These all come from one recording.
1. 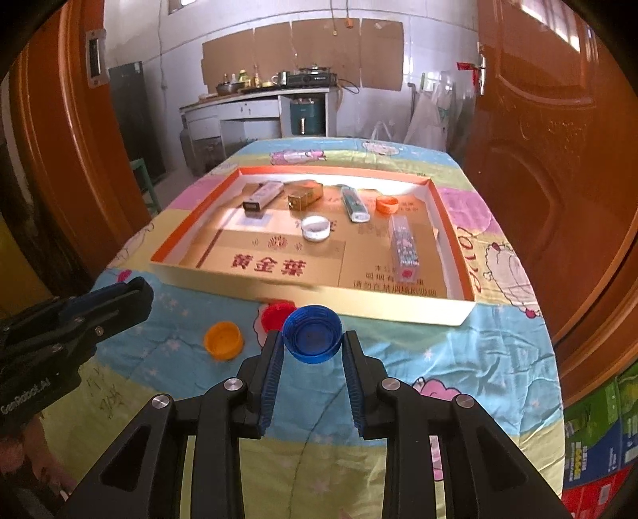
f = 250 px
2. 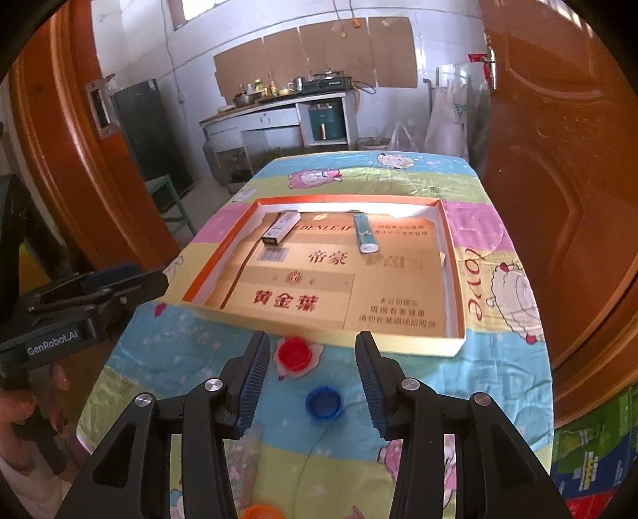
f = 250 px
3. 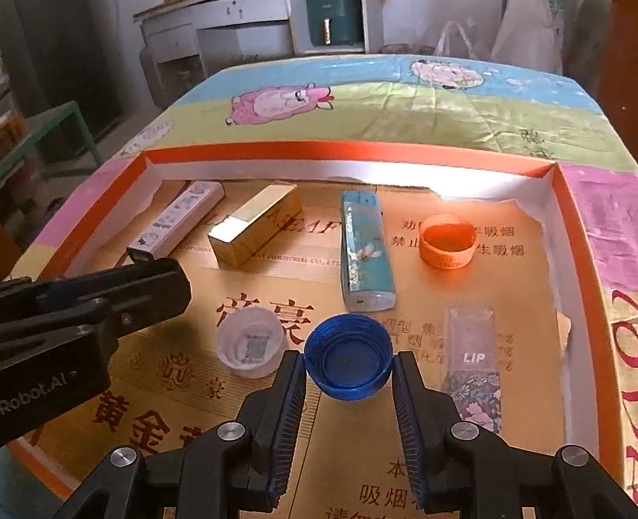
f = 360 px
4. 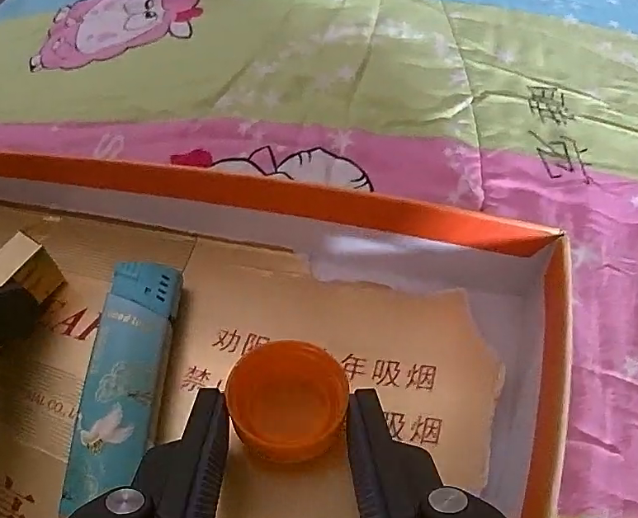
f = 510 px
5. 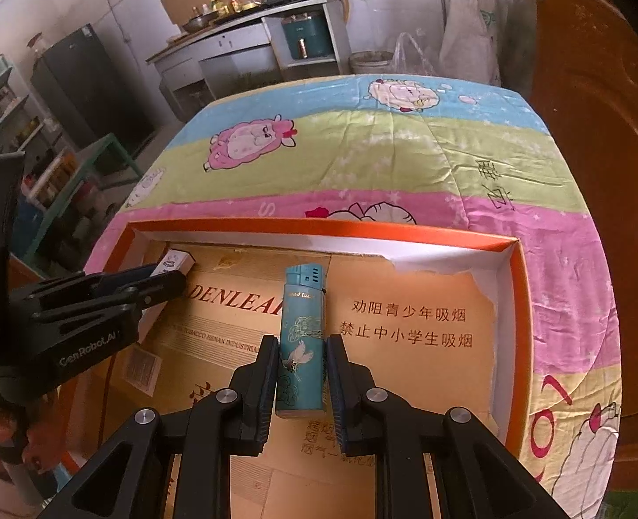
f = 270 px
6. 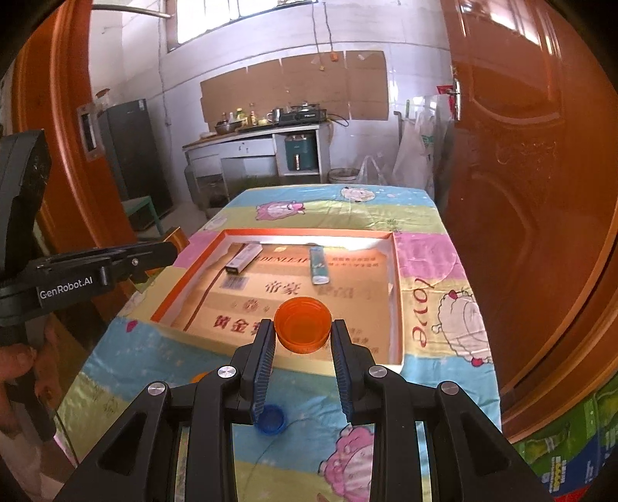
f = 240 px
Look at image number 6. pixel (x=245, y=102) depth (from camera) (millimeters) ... 1835
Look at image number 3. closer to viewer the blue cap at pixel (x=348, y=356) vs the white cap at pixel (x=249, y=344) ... blue cap
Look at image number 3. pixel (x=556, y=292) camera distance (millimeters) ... 150
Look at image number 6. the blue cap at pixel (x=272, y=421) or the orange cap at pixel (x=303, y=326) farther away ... blue cap
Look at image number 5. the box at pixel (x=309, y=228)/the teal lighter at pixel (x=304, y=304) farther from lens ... box
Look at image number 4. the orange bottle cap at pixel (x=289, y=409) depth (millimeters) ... 122
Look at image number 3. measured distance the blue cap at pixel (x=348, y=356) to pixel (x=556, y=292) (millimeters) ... 110
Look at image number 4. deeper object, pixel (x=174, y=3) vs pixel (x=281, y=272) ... pixel (x=174, y=3)
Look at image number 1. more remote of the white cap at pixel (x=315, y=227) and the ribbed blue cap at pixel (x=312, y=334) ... white cap
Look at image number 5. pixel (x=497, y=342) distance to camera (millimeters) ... 119
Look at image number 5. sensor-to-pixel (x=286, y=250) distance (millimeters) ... 185
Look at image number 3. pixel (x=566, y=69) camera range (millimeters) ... 1027
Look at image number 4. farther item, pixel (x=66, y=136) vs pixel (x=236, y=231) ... pixel (x=66, y=136)
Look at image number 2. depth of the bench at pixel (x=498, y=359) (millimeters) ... 177
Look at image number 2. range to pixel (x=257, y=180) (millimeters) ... 566
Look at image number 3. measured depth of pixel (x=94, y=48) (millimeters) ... 1934
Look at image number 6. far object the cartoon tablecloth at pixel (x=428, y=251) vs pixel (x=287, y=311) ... cartoon tablecloth at pixel (x=428, y=251)
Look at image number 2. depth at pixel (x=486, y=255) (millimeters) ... 270
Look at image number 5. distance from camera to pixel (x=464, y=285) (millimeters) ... 143
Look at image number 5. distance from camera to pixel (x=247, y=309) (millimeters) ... 166
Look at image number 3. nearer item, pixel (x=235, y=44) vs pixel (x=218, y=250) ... pixel (x=218, y=250)
